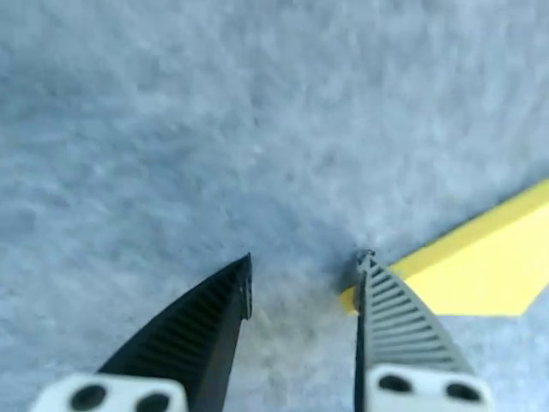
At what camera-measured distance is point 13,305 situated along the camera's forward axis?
0.361 ft

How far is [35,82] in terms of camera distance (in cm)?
7.6

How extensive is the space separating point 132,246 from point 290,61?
0.062m

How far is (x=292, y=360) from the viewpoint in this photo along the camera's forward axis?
149mm

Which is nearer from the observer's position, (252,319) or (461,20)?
(461,20)

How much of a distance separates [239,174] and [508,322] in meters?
0.131

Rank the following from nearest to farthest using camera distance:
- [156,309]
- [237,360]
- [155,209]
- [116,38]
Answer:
[116,38] → [155,209] → [156,309] → [237,360]

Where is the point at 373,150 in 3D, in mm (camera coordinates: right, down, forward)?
(25, -14, 97)

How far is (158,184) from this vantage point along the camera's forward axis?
9.4 centimetres

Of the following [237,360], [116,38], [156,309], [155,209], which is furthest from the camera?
[237,360]

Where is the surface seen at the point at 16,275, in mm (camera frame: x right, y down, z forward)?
(-69, 18, 104)

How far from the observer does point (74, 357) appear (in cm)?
12.8

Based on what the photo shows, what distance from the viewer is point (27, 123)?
0.264 ft

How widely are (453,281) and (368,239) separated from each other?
33 millimetres

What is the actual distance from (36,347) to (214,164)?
3.41 inches

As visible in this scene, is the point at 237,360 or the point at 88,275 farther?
the point at 237,360

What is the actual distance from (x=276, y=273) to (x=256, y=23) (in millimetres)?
71

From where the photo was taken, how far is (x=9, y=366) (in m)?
0.126

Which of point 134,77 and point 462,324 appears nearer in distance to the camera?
point 134,77

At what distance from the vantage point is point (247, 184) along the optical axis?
0.320 feet

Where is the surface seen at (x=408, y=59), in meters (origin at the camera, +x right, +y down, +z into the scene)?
(0.029, -0.032, 0.085)

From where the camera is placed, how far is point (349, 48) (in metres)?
0.081

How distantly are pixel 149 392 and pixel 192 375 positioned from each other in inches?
0.45
